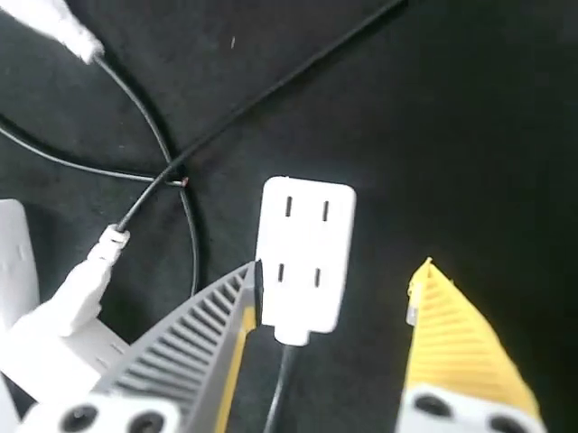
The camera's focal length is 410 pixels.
Could you tell me how far apart the surface at column 523, row 110 and the surface at column 192, row 115 really are?
=> 4.6 inches
Could you tell me how far apart the surface at column 34, row 181 and the surface at column 396, row 32 really are?
=> 5.7 inches
Could you tell me how far apart the surface at column 326, row 322 and the surface at column 483, row 140 really are?
=> 3.3 inches
Distance of the surface at column 326, row 322 from the lens?
=> 5.0 inches
What's the depth to the surface at column 192, row 115?
=> 6.0 inches
Camera-to-surface at column 523, row 110 range?
=> 5.5 inches
Is the separation between the surface at column 276, row 401 and the camera under 15 inches? True or false?
=> True
